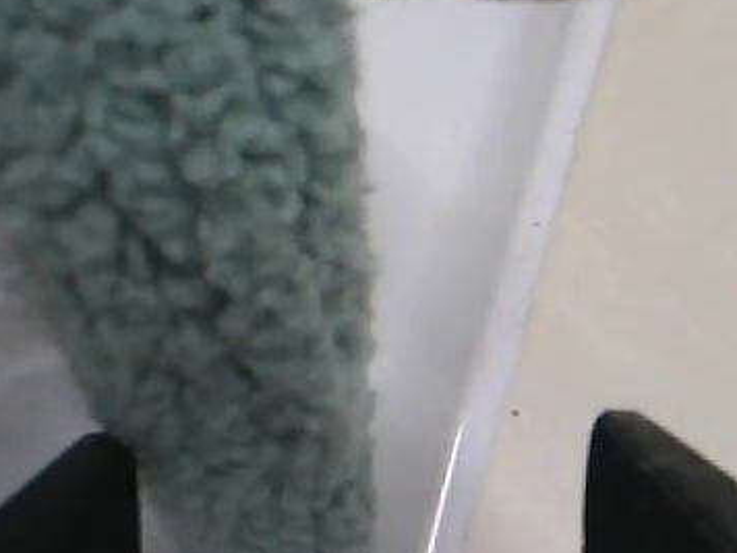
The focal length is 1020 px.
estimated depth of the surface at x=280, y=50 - 8.0 centimetres
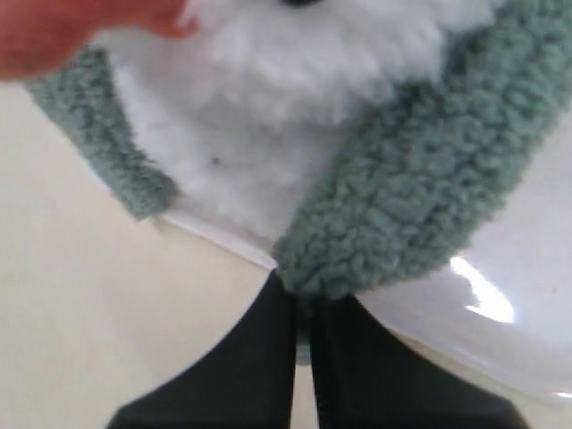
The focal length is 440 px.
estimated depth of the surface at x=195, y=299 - 20.1 centimetres
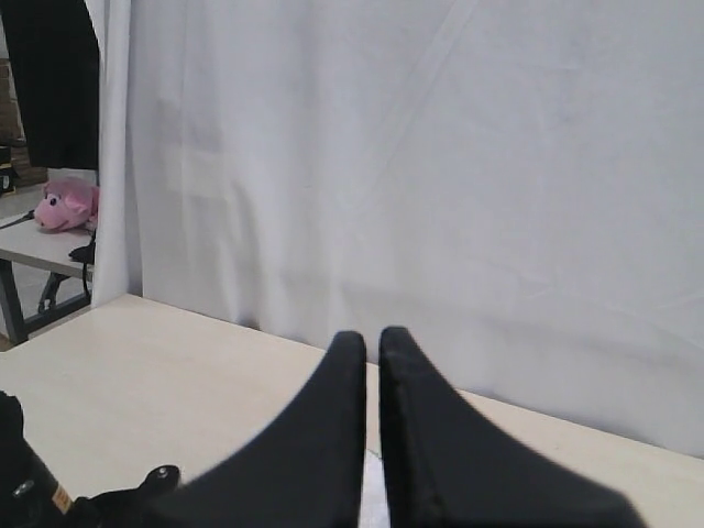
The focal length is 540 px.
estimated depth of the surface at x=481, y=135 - 67.7 centimetres
